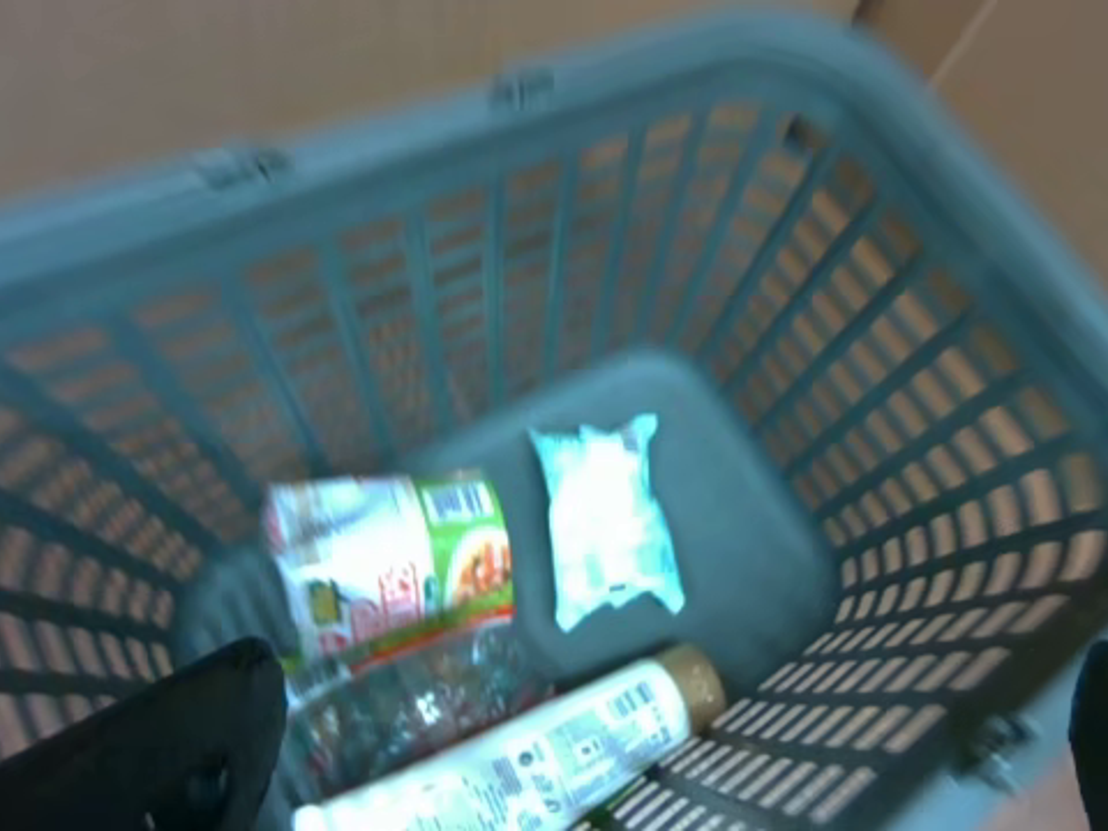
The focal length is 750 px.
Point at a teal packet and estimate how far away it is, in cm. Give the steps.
Position in the image: (615, 566)
Opposite edges: (593, 428), (620, 606)
Apparent size = √((620 − 593)² + (606 − 428)²) = 180 px
Actual size ≈ 11.0 cm
Distance from the camera = focal length × actual size ÷ apparent size = 750 × 11.0 ÷ 180 = 45.8 cm
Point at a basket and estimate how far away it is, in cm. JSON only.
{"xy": [689, 229], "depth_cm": 41.0}
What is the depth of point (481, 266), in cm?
33.3
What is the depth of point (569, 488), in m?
0.45
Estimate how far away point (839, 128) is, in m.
0.34
